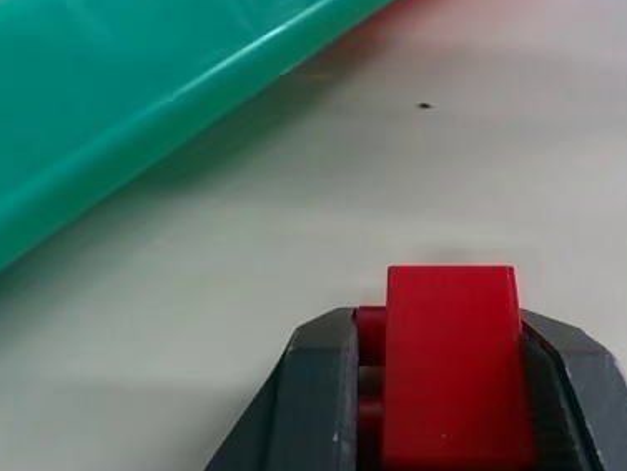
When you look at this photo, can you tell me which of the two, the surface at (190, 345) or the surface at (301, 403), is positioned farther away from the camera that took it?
The surface at (190, 345).

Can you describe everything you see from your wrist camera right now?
My dark gripper fingers are at the bottom of the view, with a red block between them. A smooth, shiny green object with a rounded edge fills the upper left corner. Beneath them is a pale surface with a small dark speck on it.

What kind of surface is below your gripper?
It is a plain, pale whitish surface.

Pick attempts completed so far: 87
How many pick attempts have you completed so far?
87 pick attempts

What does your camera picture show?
It shows a red block between my dark gripper fingers above a pale surface, with a glossy green object at the upper left.

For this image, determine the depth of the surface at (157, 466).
3.8 inches.

